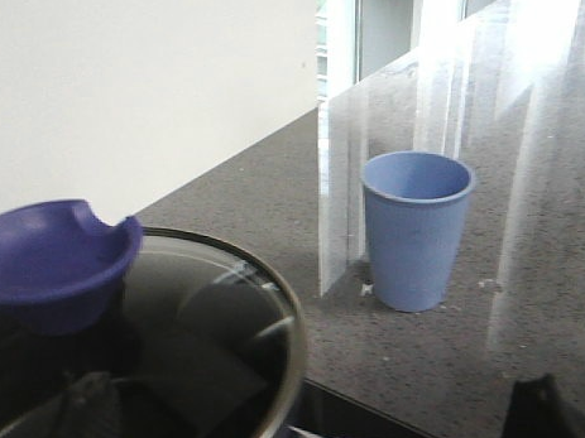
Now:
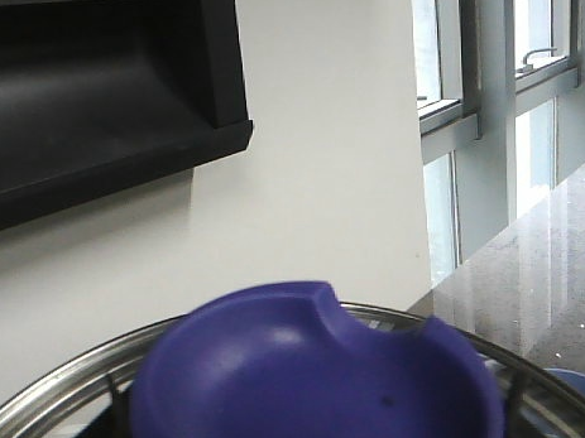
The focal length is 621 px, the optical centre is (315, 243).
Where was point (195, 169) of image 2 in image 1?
out of view
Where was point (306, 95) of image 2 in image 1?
out of view
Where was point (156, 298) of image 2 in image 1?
out of view
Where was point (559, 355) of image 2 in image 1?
hidden
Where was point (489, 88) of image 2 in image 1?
out of view
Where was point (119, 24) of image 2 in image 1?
out of view
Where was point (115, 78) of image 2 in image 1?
out of view
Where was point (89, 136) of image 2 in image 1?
out of view
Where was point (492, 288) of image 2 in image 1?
[380, 107]
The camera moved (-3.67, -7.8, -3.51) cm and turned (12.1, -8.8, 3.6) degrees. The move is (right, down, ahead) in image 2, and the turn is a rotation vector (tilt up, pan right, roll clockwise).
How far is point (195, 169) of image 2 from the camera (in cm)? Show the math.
Same point in image 1: out of view, so can't triangulate
Depth by eye ≈ 54.1 cm
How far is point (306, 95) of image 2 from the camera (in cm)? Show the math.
Same point in image 1: out of view, so can't triangulate
Depth by eye ≈ 63.7 cm
